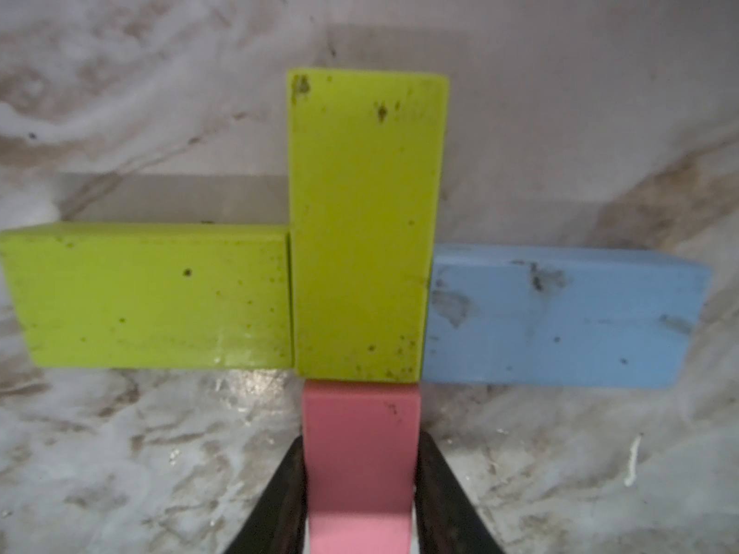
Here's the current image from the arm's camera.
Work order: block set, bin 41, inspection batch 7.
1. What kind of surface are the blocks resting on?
They are on a pale, marble-patterned surface with brown and grey veins.
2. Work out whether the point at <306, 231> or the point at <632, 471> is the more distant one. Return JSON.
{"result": "point at <632, 471>"}
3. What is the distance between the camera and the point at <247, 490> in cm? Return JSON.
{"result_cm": 10}
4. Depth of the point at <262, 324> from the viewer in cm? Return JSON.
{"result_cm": 7}
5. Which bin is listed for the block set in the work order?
Bin 41
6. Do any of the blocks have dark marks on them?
Yes, several have dark specks.
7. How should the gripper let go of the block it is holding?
Open gently, without bumping its neighbours.
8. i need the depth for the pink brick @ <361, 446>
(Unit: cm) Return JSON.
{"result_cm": 8}
